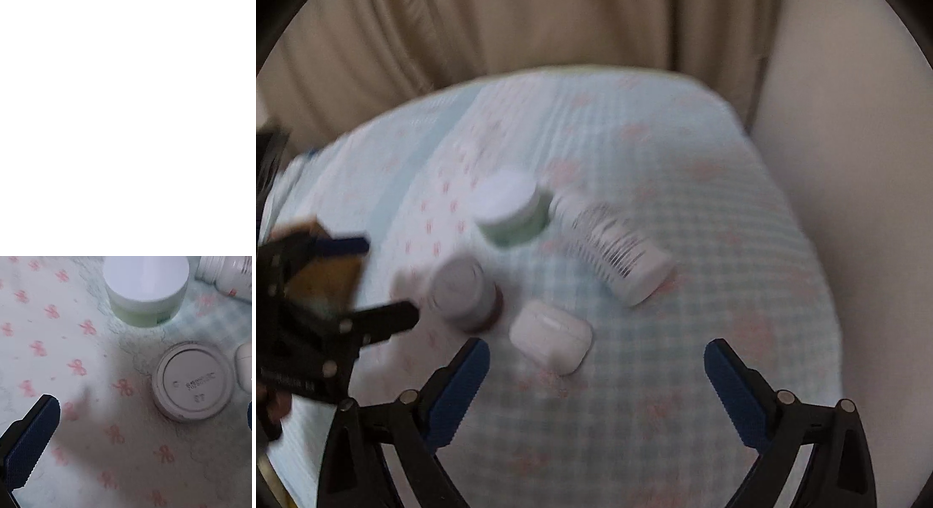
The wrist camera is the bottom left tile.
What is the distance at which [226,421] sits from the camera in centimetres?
14.4

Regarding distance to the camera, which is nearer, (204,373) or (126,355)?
(204,373)

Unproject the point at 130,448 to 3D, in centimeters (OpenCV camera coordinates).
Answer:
(0.2, 4.5, 14.6)

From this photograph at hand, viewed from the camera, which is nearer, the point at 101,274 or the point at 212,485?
the point at 212,485

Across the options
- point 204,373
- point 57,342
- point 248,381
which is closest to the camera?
point 204,373

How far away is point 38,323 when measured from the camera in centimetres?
17.3

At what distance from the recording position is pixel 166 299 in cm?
14.0

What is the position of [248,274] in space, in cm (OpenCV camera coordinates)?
(9.6, -8.2, 14.1)

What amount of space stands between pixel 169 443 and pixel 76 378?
79 mm

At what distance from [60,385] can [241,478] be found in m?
0.14

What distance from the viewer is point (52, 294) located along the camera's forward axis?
0.588 ft

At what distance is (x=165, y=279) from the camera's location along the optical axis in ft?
0.46

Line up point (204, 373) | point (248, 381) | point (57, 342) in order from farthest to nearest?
point (57, 342) → point (248, 381) → point (204, 373)

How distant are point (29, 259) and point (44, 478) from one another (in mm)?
203

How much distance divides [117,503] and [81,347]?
0.12 m

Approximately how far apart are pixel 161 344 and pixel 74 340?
0.07m

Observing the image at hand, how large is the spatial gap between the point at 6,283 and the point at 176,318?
0.17 metres

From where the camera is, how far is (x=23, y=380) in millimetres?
162

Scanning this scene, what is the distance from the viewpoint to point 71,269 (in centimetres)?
18.5

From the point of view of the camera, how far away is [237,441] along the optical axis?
14.0 cm

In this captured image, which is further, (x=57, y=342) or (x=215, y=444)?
(x=57, y=342)

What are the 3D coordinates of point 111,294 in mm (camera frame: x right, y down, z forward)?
(-11, -61, 148)

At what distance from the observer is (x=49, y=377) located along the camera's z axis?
0.531 feet
